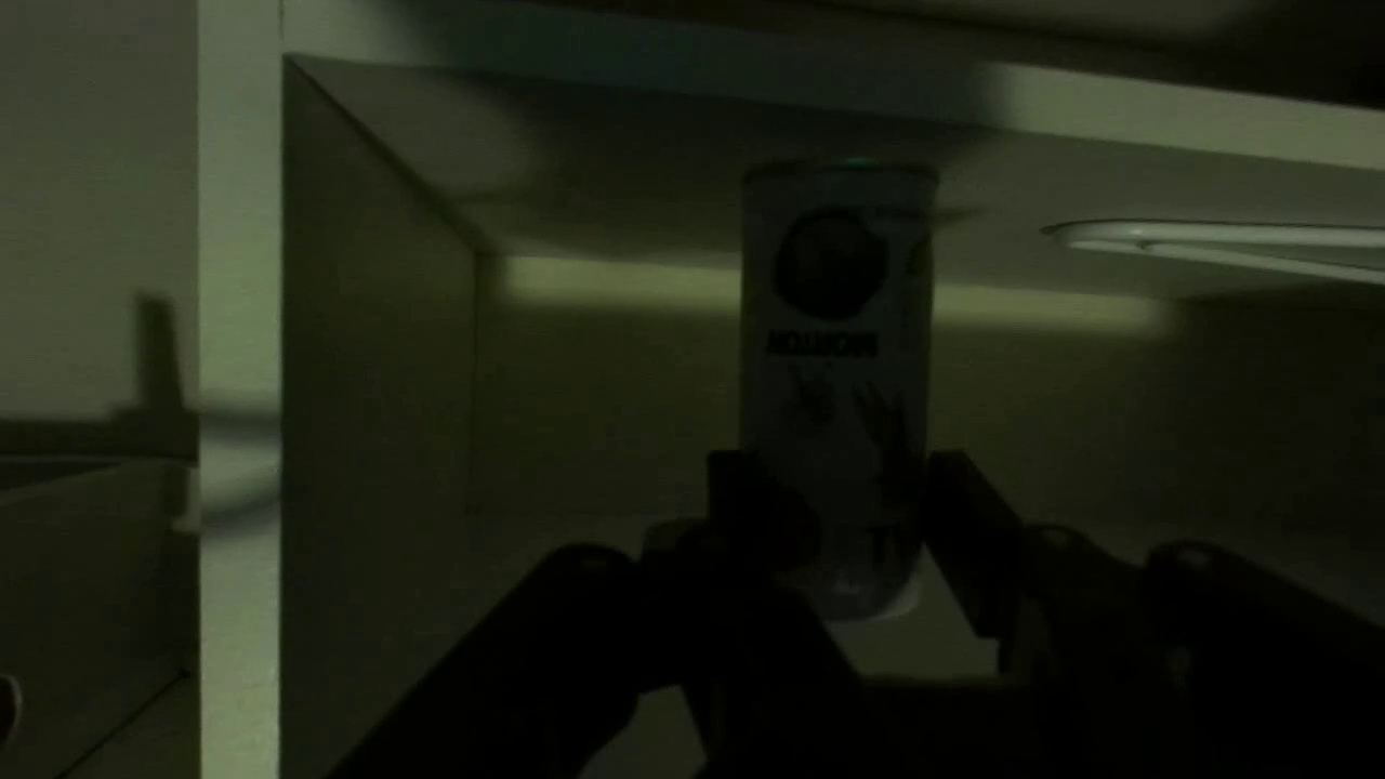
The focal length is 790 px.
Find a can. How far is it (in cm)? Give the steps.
Pixel: (840, 313)
Opposite edges: (740, 387), (926, 391)
Size in the image = √((926 - 740)² + (391 - 387)²) = 186 px
True size ≈ 3.8 cm
Depth = focal length · true size / size in the image = 790 · 3.8 / 186 = 16.1 cm
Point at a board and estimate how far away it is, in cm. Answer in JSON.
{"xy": [1136, 108], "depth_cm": 16.2}
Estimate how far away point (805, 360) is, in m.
0.156
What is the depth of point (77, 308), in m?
0.488
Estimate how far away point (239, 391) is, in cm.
13.7
